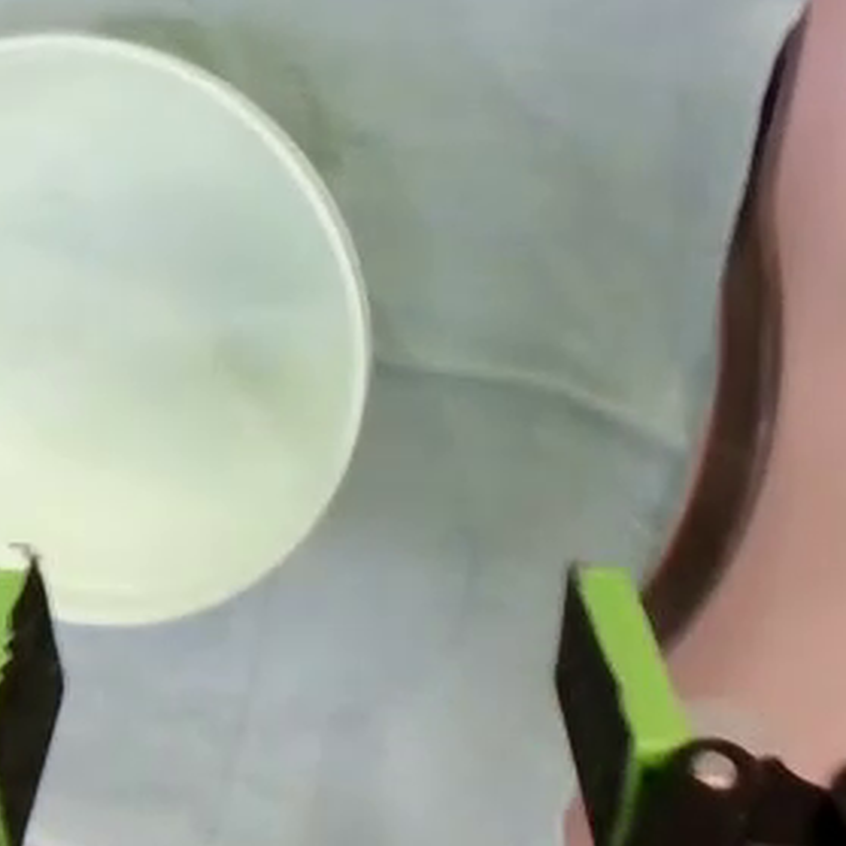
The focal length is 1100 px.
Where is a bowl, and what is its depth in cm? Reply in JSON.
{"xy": [86, 325], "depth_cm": 24.7}
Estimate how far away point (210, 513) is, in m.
0.222
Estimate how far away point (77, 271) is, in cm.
24.3
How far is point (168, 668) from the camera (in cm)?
26.9
